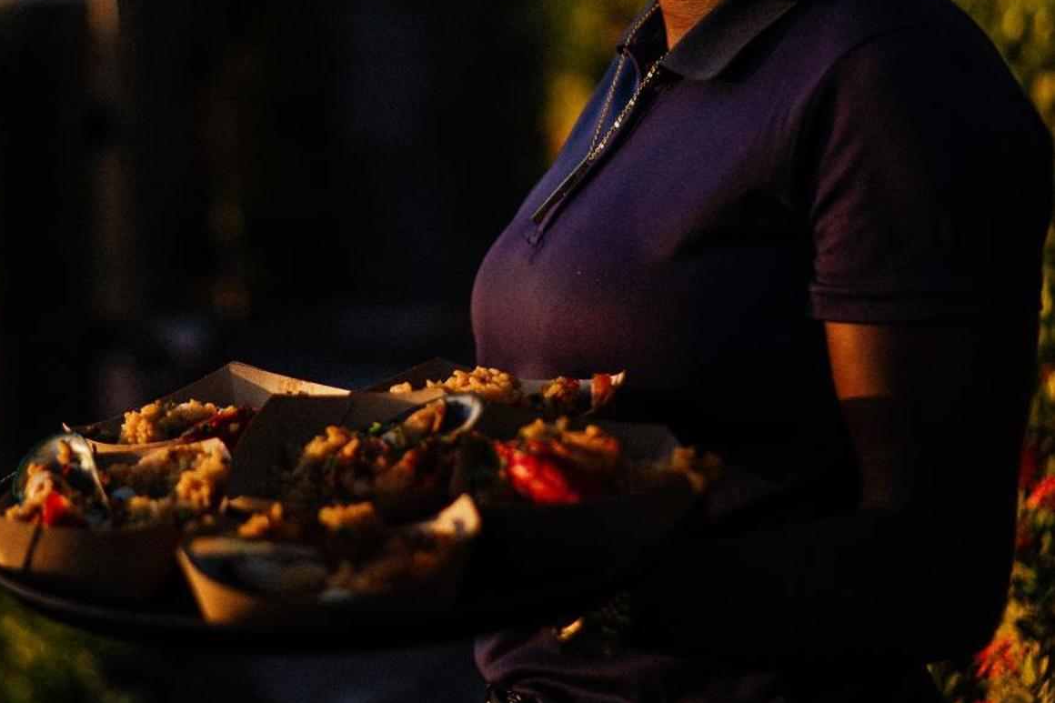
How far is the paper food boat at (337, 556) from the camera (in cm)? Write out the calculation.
Edges: (176, 552), (476, 541)
Real size: about 22.0 cm
Apparent size = sqrt((476 - 176)^2 + (552 - 541)^2) = 300 px
Focal length: about 1890 px
Distance = focal length * real size / apparent size = 1890 * 22.0 / 300 = 138.6 cm
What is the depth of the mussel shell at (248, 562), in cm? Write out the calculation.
Edges: (186, 557), (329, 573)
Real size: about 10.8 cm
Apparent size = sqrt((329 - 186)^2 + (573 - 557)^2) = 144 px
Distance = focal length * real size / apparent size = 1890 * 10.8 / 144 = 141.8 cm
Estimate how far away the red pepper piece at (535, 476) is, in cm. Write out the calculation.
Edges: (499, 462), (581, 497)
Real size: about 6.9 cm
Apparent size = sqrt((581 - 499)^2 + (497 - 462)^2) = 89 px
Distance = focal length * real size / apparent size = 1890 * 6.9 / 89 = 146.5 cm
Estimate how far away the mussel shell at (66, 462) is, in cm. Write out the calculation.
Edges: (14, 496), (108, 496)
Real size: about 8.2 cm
Apparent size = 108 - 14 = 94 px
Distance = focal length * real size / apparent size = 1890 * 8.2 / 94 = 164.9 cm
